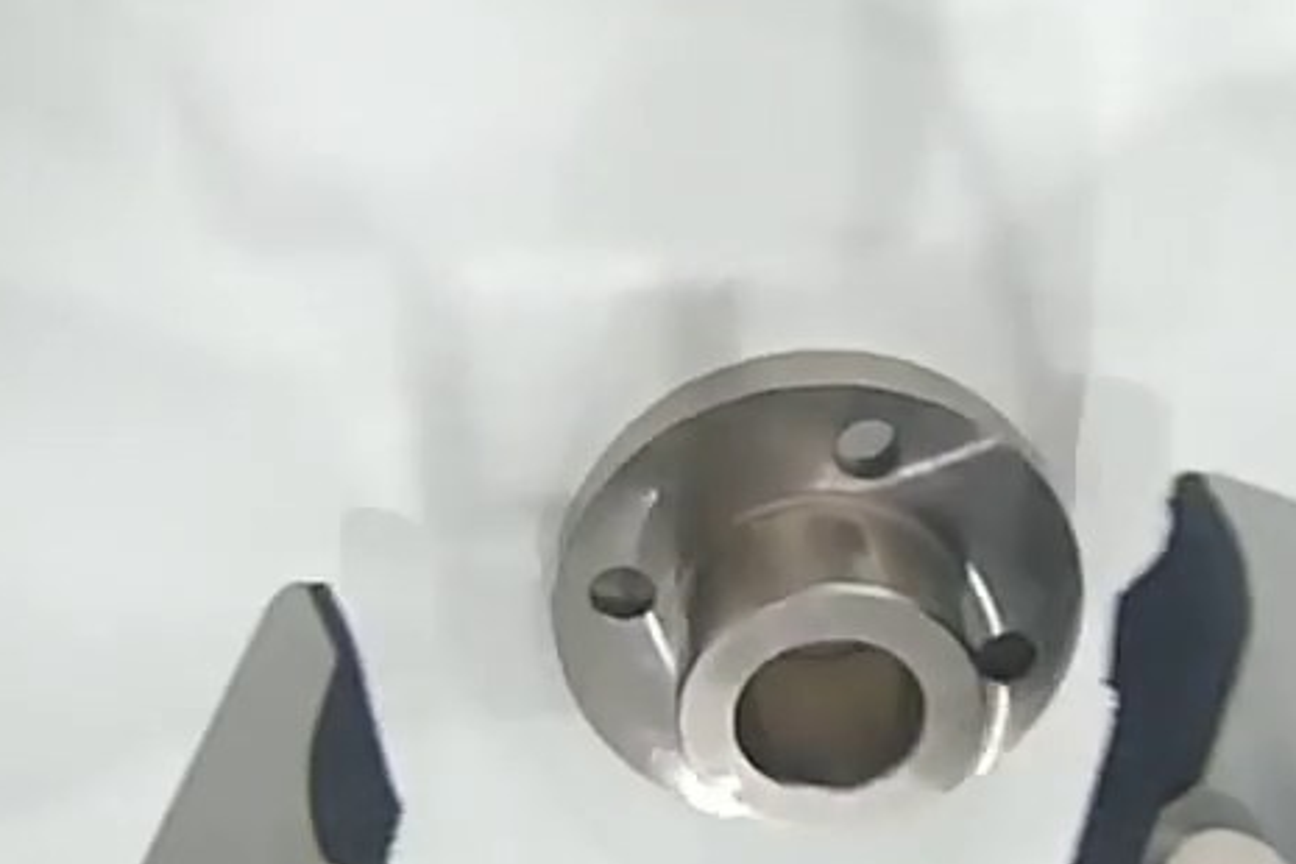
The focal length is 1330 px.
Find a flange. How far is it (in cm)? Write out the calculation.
Position in the image: (818, 634)
Edges: (550, 608), (1079, 553)
Apparent span = √((1079 - 550)² + (608 - 553)²) = 532 px
True span ≈ 5.4 cm
Distance from the camera = focal length × true span / apparent span = 1330 × 5.4 / 532 = 13.5 cm
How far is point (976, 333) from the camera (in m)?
0.131
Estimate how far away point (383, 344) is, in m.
0.130
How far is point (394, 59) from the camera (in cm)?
11.6
